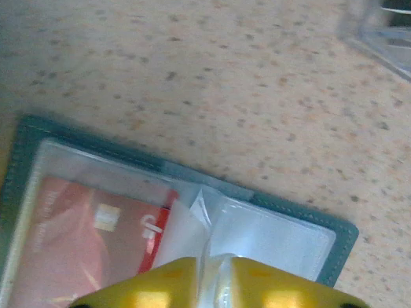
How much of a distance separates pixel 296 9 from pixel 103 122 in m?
0.092

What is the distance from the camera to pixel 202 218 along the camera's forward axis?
13.8cm

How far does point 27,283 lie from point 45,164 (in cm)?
5.6

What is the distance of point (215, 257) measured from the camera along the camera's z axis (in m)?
0.141

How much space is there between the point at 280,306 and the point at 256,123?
0.080 meters

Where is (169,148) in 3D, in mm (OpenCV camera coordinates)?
(-15, -2, 132)

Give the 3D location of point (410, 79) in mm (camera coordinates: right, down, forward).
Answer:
(93, -34, 138)

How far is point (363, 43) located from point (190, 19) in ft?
0.246

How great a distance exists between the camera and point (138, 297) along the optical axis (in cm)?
7.1

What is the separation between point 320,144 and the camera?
0.140 metres

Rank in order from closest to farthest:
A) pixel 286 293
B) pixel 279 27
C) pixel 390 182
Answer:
pixel 286 293 < pixel 279 27 < pixel 390 182

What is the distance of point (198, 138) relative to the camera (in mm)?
133

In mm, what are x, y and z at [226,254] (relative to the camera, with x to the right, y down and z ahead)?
(10, 47, 142)

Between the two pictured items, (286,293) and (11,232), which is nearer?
(286,293)

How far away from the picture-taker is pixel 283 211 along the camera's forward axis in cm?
14.4

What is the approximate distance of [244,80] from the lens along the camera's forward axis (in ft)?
0.426

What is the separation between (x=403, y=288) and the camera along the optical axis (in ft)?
0.537

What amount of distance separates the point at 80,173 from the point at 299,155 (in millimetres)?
96

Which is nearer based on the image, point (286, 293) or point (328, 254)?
point (286, 293)

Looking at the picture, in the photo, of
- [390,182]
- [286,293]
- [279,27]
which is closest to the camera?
[286,293]

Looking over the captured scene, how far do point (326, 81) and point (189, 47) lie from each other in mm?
61

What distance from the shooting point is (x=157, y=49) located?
0.123 meters
